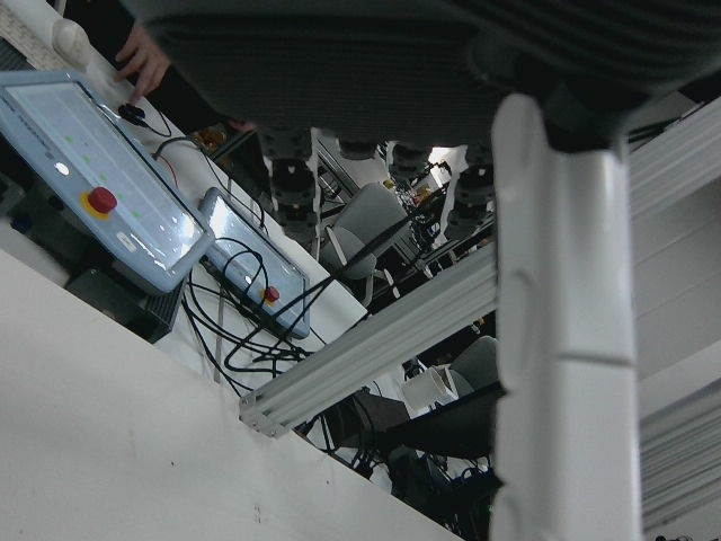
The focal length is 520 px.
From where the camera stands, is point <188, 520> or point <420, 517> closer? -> Point <188, 520>.
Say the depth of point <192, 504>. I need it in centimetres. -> Roughly 49.1 cm.
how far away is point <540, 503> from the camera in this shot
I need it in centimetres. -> Roughly 6.2 cm.
